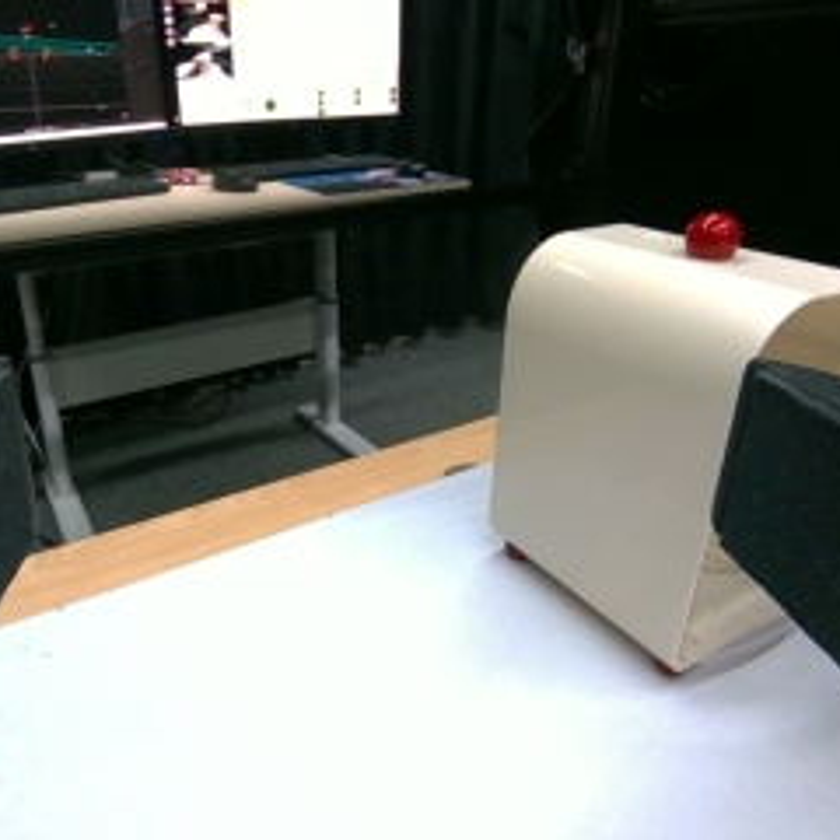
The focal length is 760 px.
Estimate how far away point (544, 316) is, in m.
0.423
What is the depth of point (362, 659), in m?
0.429
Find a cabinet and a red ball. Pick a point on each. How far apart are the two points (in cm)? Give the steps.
Cabinet: pixel (642, 418), depth ≈ 37.8 cm
Red ball: pixel (715, 236), depth ≈ 37.2 cm
Offset across the image ≈ 9.6 cm
Depth offset = 37.8 − 37.2 = 0.6 cm
Total distance = √(offset across the image² + depth offset²) = √(9.6² + 0.6²) = 9.6 cm
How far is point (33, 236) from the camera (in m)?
1.227
